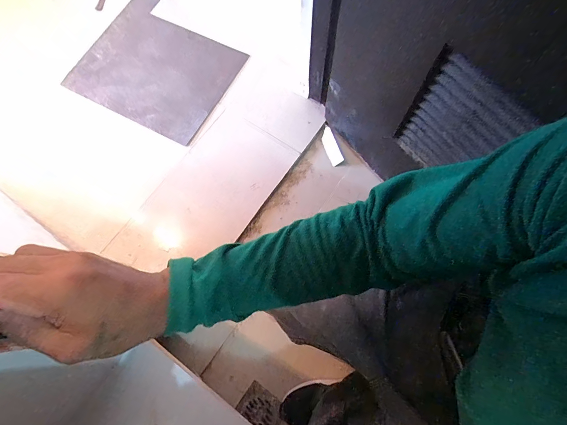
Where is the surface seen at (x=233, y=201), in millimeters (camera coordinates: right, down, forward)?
(-137, -30, 859)

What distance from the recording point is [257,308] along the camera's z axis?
318 millimetres

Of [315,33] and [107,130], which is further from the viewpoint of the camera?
[107,130]

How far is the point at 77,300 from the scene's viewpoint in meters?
0.23

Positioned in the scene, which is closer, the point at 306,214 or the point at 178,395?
the point at 178,395

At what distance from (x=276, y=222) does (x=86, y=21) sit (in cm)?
98.0

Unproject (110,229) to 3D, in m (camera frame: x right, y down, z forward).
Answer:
(-0.473, 0.046, 0.850)

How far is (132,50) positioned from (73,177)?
469 mm

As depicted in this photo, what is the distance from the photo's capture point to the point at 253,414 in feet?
2.36

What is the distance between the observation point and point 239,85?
959 mm

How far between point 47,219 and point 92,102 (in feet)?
1.27

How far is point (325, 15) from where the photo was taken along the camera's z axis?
0.68 m

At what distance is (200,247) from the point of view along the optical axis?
82.4cm

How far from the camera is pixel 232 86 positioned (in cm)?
97.8

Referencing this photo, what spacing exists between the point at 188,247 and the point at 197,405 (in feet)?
1.26

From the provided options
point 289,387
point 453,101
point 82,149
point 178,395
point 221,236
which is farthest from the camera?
point 82,149

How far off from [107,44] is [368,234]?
3.820 feet

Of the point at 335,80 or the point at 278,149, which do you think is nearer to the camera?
the point at 335,80

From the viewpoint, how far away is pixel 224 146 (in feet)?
3.02

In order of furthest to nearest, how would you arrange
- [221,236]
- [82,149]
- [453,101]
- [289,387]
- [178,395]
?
[82,149]
[221,236]
[289,387]
[178,395]
[453,101]

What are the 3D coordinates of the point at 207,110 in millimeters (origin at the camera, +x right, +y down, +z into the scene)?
(-238, -323, 977)

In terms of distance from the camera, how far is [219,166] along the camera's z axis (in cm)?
89.3

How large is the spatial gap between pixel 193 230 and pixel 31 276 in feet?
2.03
